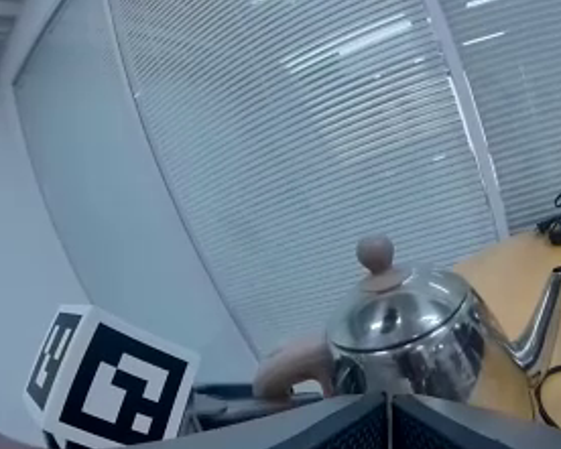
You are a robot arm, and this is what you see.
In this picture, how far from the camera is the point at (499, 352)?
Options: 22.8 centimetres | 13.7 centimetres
13.7 centimetres
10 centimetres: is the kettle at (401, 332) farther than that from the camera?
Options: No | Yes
Yes
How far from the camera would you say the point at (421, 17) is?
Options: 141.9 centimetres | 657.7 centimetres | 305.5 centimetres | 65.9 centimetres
65.9 centimetres
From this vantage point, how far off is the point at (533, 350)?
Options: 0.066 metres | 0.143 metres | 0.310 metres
0.143 metres
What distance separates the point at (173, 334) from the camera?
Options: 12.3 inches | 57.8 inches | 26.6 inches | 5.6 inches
57.8 inches
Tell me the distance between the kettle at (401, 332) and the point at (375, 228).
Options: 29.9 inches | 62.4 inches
29.9 inches
